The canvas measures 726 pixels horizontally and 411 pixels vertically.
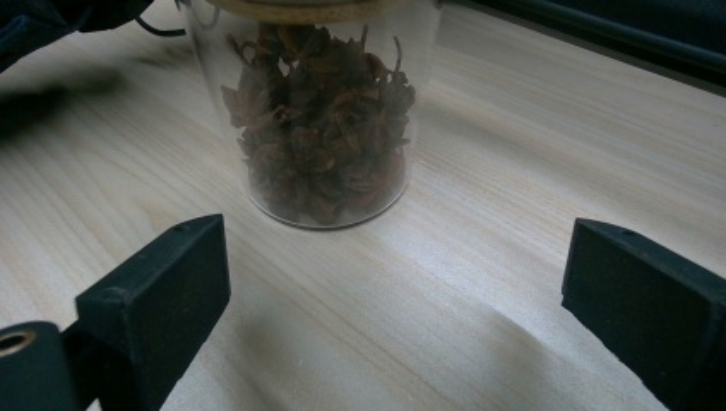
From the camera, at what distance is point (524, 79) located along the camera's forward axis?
0.589 ft

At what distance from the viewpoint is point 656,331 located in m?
0.069

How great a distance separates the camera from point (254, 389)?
0.096 m

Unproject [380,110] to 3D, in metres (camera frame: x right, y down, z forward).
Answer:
(0.005, -0.025, 0.097)

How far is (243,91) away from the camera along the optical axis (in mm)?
91

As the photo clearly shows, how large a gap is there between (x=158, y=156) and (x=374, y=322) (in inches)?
4.16

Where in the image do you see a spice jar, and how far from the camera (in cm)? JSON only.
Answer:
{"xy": [321, 110], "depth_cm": 9.1}

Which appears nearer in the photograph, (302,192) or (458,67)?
(302,192)

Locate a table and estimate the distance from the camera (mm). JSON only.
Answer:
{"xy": [512, 172], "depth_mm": 144}

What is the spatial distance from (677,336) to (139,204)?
5.96 inches

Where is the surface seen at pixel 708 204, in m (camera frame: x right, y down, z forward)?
(0.128, -0.001, 0.136)

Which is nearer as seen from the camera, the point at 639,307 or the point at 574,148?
the point at 639,307

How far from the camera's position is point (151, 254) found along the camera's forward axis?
0.066m

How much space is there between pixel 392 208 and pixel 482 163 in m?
0.043

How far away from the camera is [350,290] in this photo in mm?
114

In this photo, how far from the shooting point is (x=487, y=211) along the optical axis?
0.435ft

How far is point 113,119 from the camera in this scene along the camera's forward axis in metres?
0.157

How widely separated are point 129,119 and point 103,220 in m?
0.053

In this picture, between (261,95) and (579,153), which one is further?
(579,153)
